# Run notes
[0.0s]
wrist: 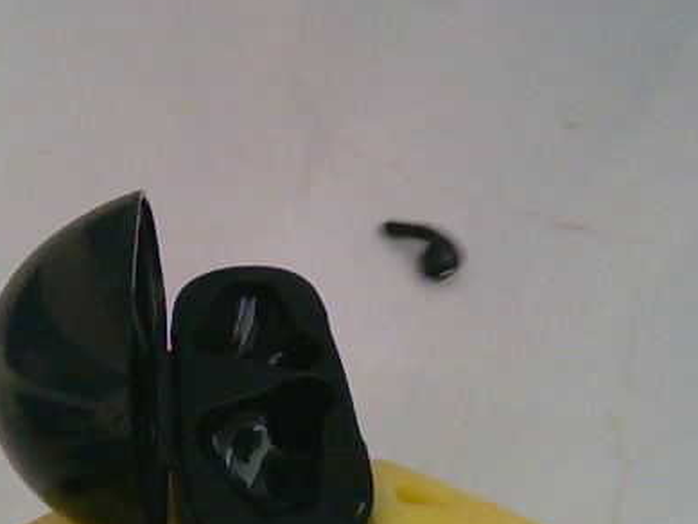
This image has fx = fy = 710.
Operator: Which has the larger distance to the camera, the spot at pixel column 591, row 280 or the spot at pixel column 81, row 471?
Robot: The spot at pixel column 591, row 280
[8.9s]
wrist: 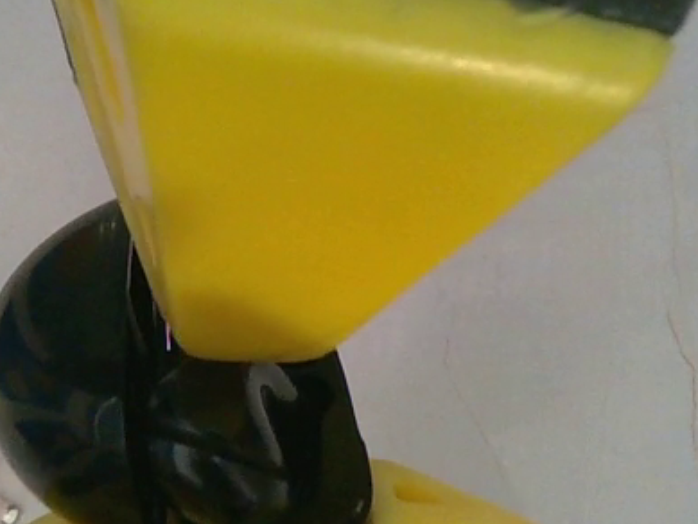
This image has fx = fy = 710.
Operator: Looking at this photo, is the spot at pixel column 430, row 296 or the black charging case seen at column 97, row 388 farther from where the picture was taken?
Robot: The spot at pixel column 430, row 296
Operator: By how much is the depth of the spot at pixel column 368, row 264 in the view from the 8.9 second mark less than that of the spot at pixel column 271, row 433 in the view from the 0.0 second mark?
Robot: 2.5cm
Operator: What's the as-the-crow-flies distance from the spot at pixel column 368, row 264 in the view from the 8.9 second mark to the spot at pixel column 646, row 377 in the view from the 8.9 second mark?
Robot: Approximately 17.9cm
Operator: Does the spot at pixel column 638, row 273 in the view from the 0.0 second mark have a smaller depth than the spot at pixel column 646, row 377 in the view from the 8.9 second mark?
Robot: No
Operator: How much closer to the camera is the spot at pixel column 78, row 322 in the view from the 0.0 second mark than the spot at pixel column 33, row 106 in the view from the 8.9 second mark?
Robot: 22.7cm
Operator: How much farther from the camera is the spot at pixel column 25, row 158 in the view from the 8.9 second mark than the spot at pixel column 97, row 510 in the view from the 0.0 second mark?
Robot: 21.6cm
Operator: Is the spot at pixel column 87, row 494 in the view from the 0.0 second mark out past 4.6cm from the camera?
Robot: Yes
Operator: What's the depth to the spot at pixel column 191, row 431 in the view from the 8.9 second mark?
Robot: Approximately 6.5cm
